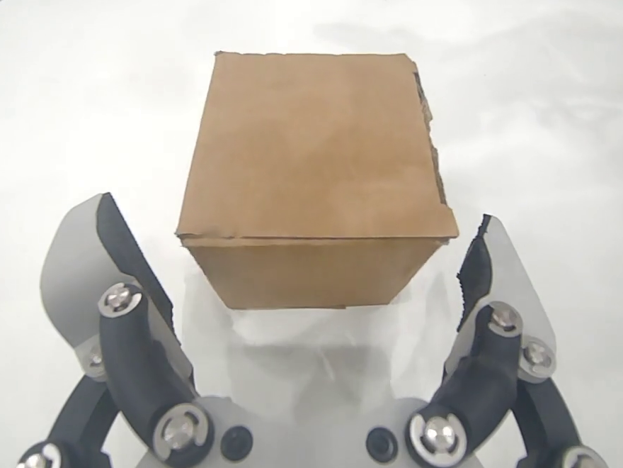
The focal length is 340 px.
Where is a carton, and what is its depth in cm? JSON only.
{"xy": [312, 159], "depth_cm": 10.7}
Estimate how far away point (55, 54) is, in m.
0.249
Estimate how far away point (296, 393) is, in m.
0.147
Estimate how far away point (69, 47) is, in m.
0.252
